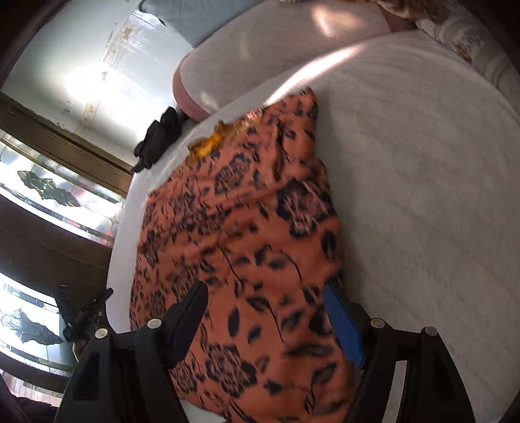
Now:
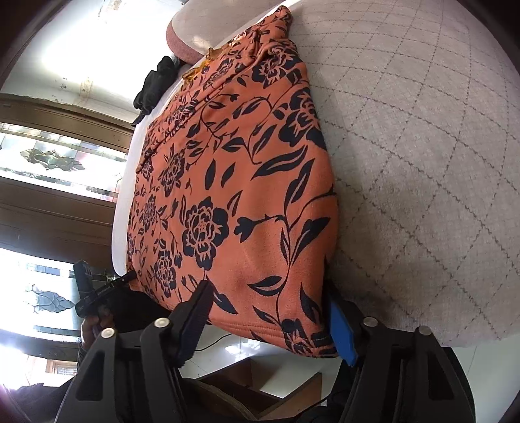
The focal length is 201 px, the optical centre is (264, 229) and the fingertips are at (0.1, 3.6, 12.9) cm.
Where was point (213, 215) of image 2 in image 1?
[241, 366]
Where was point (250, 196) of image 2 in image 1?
[279, 369]
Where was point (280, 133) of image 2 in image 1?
[310, 323]
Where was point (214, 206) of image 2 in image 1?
[241, 358]
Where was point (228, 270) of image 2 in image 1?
[256, 405]
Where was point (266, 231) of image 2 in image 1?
[292, 395]
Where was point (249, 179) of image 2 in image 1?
[278, 353]
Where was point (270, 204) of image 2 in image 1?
[297, 380]
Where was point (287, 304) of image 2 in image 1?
out of view
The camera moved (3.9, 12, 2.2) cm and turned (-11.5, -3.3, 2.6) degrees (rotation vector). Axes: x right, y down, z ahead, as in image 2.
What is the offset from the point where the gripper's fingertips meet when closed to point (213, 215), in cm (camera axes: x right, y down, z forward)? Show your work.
Same point in image 1: (241, 366)
Lens distortion: too large to triangulate
Estimated depth ≈ 18.4 cm
Right of the camera ≈ -4.8 cm
Down from the camera ≈ -1.2 cm
Offset = (right, down, depth) − fingertips = (-4.8, -1.2, 18.4) − (0.1, 3.6, 12.9) = (-4.9, -4.8, 5.5) cm
If I closed now, would that point be between the fingertips? no
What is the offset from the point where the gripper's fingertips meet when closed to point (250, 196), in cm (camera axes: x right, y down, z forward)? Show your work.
Same point in image 1: (279, 369)
Lens distortion: too large to triangulate
Estimated depth ≈ 15.5 cm
Right of the camera = (x − centre x) × depth ÷ focal length = (250 − 264) × 15.5 ÷ 201 = -1.1 cm
Down from the camera = (y − centre y) × depth ÷ focal length = (196 − 229) × 15.5 ÷ 201 = -2.5 cm
Offset = (right, down, depth) − fingertips = (-1.1, -2.5, 15.5) − (0.1, 3.6, 12.9) = (-1.2, -6.1, 2.6) cm
If I closed now, would that point be between the fingertips? no
